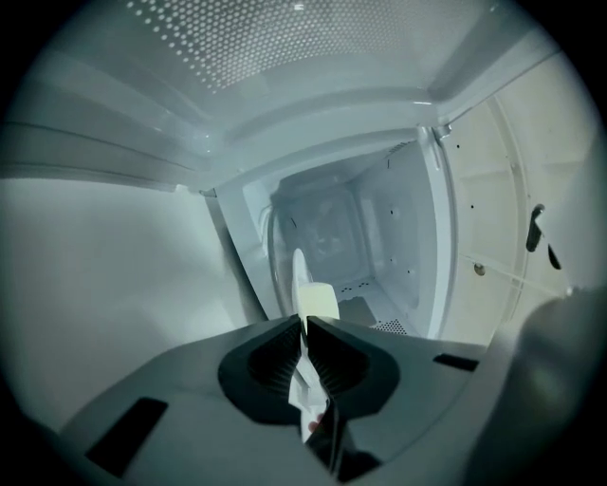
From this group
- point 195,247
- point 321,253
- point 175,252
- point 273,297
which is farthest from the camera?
point 321,253

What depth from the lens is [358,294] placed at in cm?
33.9

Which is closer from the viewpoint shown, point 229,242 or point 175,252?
point 175,252

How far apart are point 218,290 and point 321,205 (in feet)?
0.978

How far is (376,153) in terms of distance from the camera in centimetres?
14.3

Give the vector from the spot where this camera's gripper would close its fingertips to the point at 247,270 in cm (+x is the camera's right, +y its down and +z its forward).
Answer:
(-6.4, -2.7, 2.4)

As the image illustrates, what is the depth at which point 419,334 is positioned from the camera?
0.551ft

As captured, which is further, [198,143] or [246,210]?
[246,210]

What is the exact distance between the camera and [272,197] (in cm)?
19.1

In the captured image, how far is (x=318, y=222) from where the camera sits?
360 mm

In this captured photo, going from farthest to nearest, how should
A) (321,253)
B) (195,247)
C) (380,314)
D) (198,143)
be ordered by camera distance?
1. (321,253)
2. (380,314)
3. (195,247)
4. (198,143)

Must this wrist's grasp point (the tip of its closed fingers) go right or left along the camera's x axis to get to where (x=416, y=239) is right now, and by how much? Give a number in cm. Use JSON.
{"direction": "right", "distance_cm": 13.8}

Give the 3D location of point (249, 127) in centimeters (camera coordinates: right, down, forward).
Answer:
(-2.9, -6.3, 6.3)

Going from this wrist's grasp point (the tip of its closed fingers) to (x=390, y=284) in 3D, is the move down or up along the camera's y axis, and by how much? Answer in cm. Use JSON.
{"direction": "down", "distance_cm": 4.1}

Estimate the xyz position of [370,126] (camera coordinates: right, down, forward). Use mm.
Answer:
(49, -85, 82)

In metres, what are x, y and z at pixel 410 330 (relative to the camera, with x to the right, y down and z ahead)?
(0.181, 0.149, 0.186)

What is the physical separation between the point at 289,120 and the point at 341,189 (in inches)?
11.75

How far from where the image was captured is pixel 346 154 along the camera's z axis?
0.387 ft

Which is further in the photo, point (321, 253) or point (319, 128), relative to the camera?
point (321, 253)

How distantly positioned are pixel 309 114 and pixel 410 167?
128mm

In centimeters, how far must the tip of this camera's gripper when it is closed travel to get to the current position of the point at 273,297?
4.9

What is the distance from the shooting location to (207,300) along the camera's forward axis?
10.3 cm

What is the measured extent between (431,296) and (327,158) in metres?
0.204

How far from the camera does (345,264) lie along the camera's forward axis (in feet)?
1.247

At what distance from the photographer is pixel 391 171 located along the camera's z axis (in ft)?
0.534

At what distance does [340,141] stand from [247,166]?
0.257ft
